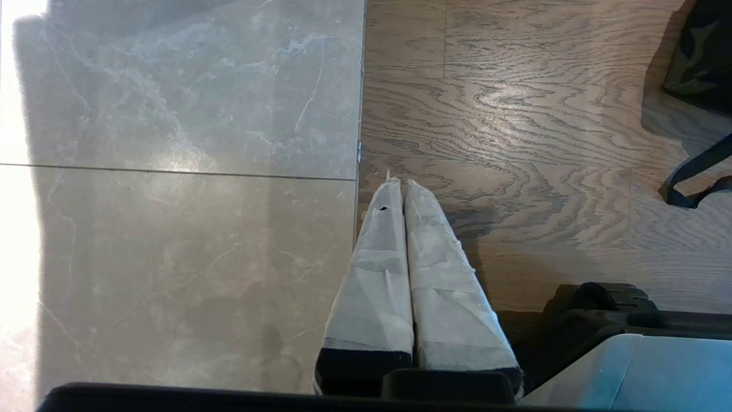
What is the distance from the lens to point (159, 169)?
571 mm

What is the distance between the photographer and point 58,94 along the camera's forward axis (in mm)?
577

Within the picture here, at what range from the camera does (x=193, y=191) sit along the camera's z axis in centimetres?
56.8

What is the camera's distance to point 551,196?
1.842 ft

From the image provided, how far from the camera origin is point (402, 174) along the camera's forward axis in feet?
1.86

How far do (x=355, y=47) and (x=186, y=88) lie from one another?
27.5 centimetres

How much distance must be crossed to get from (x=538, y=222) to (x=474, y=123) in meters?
0.18

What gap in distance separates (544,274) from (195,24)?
674 mm

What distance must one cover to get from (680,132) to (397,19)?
0.47m

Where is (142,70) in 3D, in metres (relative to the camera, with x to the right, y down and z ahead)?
(-0.362, -0.219, 0.570)

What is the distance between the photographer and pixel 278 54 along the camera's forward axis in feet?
1.86

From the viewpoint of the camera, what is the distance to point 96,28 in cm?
57.2

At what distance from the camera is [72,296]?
589 millimetres

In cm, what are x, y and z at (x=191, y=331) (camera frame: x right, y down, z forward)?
(-28.4, 19.4, 57.0)

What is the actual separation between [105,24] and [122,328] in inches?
19.19

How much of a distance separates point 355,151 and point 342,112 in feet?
0.21

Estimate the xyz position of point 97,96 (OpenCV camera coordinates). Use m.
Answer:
(-0.436, -0.180, 0.574)

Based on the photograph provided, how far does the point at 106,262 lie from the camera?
0.58 meters
